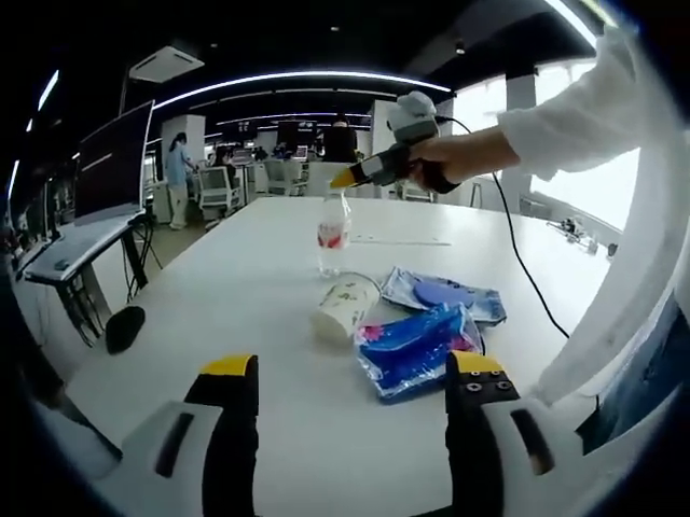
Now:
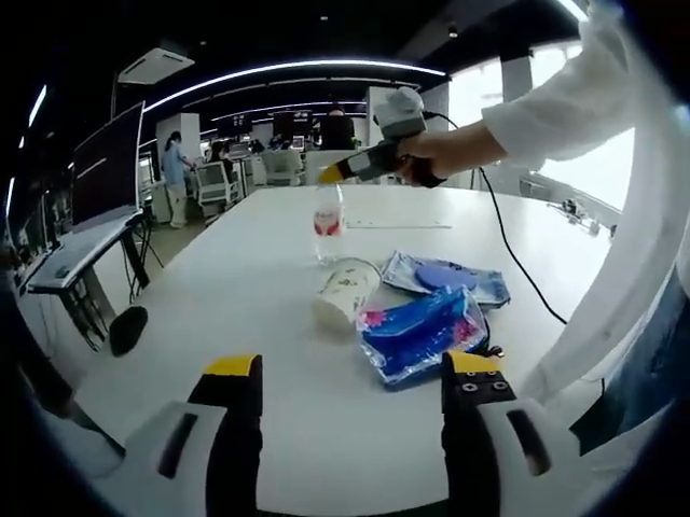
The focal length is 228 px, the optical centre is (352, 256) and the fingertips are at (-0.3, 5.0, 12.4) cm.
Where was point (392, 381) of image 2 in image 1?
[388, 395]
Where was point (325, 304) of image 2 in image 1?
[324, 316]
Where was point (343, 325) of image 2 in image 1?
[341, 339]
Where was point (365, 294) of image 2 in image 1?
[364, 309]
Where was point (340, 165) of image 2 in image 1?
[352, 169]
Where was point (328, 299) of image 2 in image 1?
[327, 312]
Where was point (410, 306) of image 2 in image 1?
[407, 322]
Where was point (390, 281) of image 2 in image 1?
[389, 297]
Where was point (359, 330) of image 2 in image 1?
[357, 343]
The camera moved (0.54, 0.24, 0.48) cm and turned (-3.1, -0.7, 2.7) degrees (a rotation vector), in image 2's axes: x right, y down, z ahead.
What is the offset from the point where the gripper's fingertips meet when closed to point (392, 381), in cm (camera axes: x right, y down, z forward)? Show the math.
Same point in image 1: (388, 395)
Lens distortion: too large to triangulate
Depth ≈ 20.2 cm
Right of the camera ≈ 4.1 cm
Down from the camera ≈ 12.6 cm
From the fingertips = (right, down, depth) - fingertips = (4.1, 12.6, 20.2) - (-0.3, 5.0, 12.4) = (4.4, 7.6, 7.8) cm
Between the fingers? no
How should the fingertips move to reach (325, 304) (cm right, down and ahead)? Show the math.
Same point in image 1: (324, 316)
Lens distortion: small
Without the rotation = (324, 316) rotated by (3.1, 0.7, -2.7) degrees = (330, 304)
Parallax in x = 330 - 325 = 5 px, too small to triangulate
Depth ≈ 25.5 cm
Right of the camera ≈ -3.1 cm
Down from the camera ≈ 5.5 cm
From the fingertips = (right, down, depth) - fingertips = (-3.1, 5.5, 25.5) - (-0.3, 5.0, 12.4) = (-2.8, 0.5, 13.1) cm
Between the fingers? no
